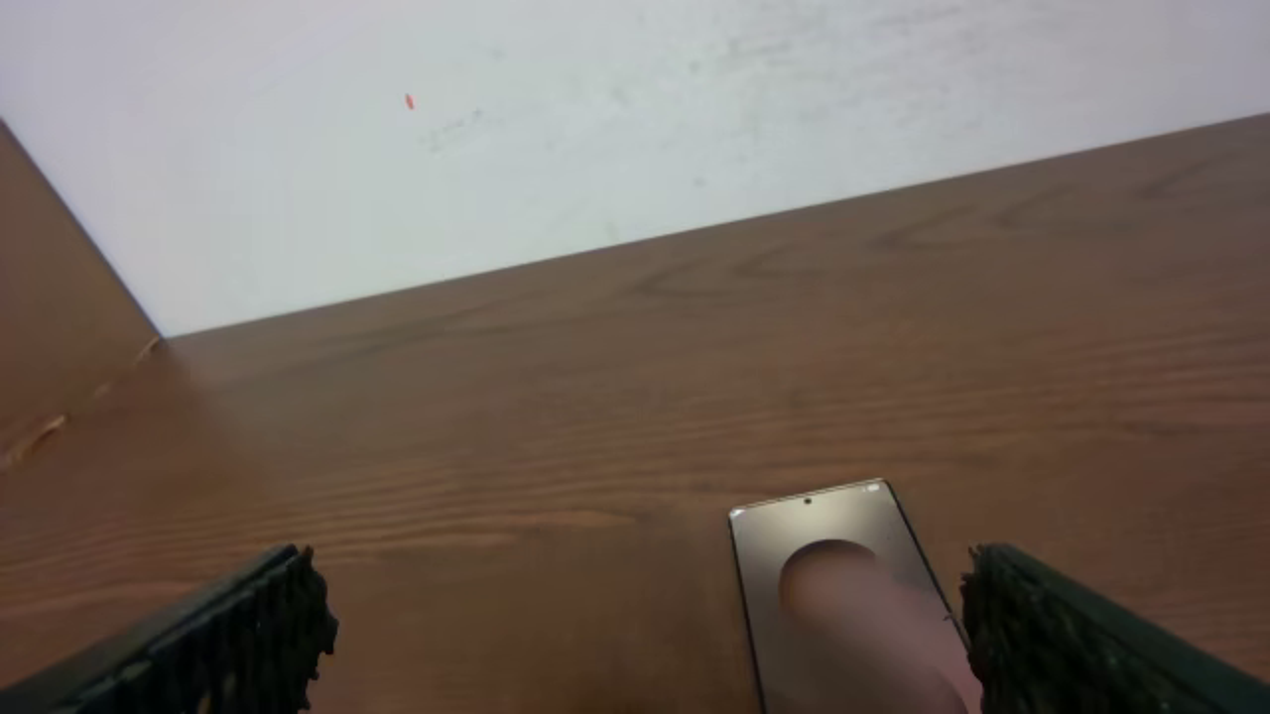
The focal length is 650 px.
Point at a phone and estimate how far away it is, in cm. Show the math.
Pixel: (858, 643)
Edges: (749, 628), (940, 592)
Size in pixels = sqrt((940 - 749)**2 + (628 - 592)**2) = 194 px
Physical size ~ 7.8 cm
Depth = focal length * physical size / size in pixels = 650 * 7.8 / 194 = 26.1 cm
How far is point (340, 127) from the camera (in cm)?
55.7
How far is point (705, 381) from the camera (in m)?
0.406
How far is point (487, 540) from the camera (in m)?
0.332
